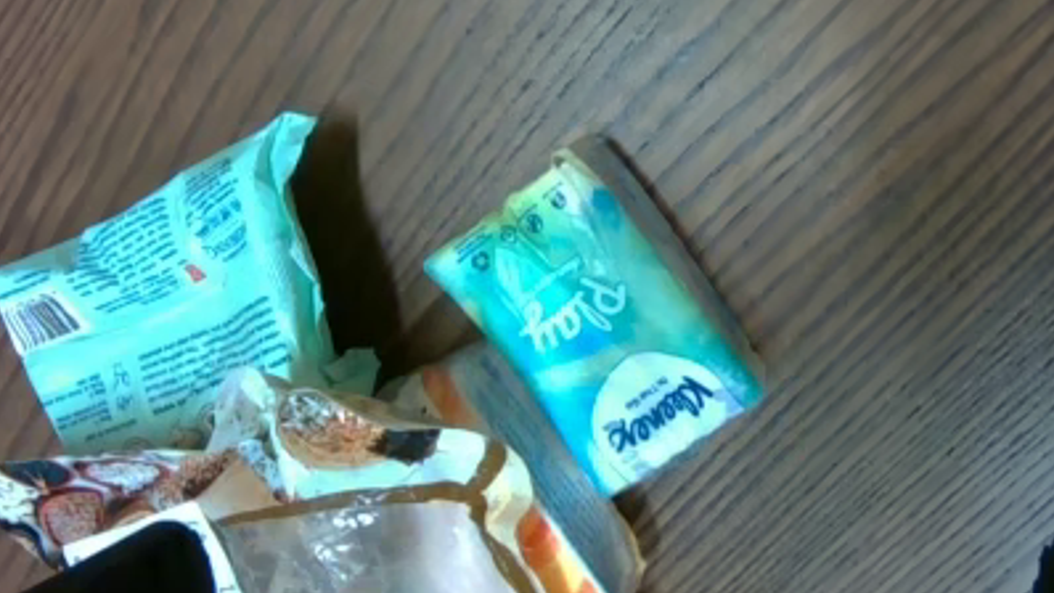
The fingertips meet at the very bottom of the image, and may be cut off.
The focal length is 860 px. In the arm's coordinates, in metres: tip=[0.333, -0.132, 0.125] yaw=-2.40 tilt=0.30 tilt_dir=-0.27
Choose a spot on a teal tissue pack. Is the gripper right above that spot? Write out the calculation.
Teal tissue pack: pixel (594, 356)
Going straight down, the gripper lands at: (705, 332)
Gap right in the image: about -0.026 m
Gap up in the image: about -0.006 m
Image right, in the arm's axes = (cos(yaw), sin(yaw)) = (cos(-2.40), sin(-2.40)) = (-0.737, -0.675)
Image up, in the arm's axes = (-sin(yaw), cos(yaw)) = (0.675, -0.737)
Move = gap right * image right + gap up * image up = -0.026 * (-0.737, -0.675) + (-0.006) * (0.675, -0.737) = (0.015, 0.022) m
New position = tip + move = (0.333, -0.132) + (0.015, 0.022) = (0.348, -0.110) m
Distance to move = sqrt(0.015^2 + 0.022^2) = 0.027 m
Lined up (within 0.02 m)? 0.027 >= 0.02, so no
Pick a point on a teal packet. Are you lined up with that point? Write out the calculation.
Teal packet: pixel (146, 287)
Going straight down, the gripper lands at: (705, 332)
Gap right in the image: about -0.150 m
Gap up in the image: about 0.004 m
Image right, in the arm's axes = (cos(yaw), sin(yaw)) = (cos(-2.40), sin(-2.40)) = (-0.737, -0.675)
Image up, in the arm's axes = (-sin(yaw), cos(yaw)) = (0.675, -0.737)
Move = gap right * image right + gap up * image up = -0.150 * (-0.737, -0.675) + 0.004 * (0.675, -0.737) = (0.113, 0.098) m
New position = tip + move = (0.333, -0.132) + (0.113, 0.098) = (0.446, -0.034) m
Distance to move = sqrt(0.113^2 + 0.098^2) = 0.150 m
Lined up (within 0.02 m)? 0.150 >= 0.02, so no
